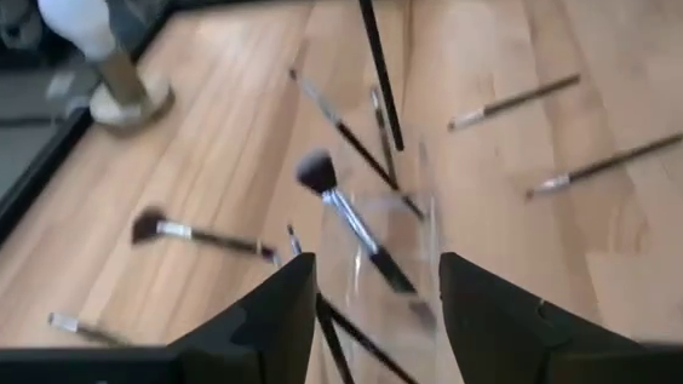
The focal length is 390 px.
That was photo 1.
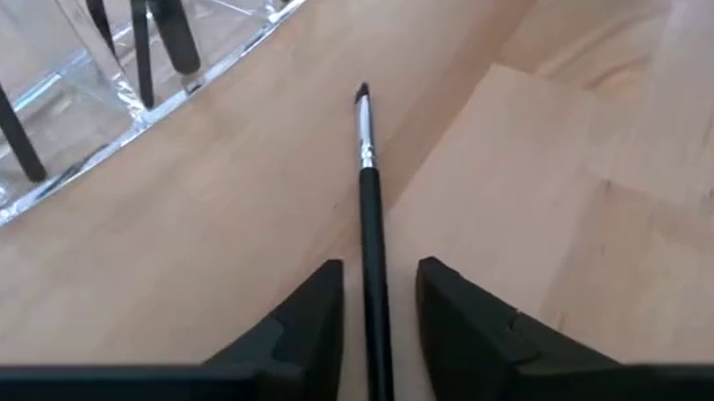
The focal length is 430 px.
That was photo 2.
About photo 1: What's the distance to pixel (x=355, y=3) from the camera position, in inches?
About 22.2 inches
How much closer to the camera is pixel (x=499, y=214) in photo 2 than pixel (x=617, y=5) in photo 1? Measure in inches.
12.9 inches
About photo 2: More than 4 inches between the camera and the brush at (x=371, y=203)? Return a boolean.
True
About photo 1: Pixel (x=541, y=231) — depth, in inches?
About 11.5 inches
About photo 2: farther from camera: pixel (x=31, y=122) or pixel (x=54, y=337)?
Pixel (x=31, y=122)
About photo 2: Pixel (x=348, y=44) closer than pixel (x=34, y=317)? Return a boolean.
False
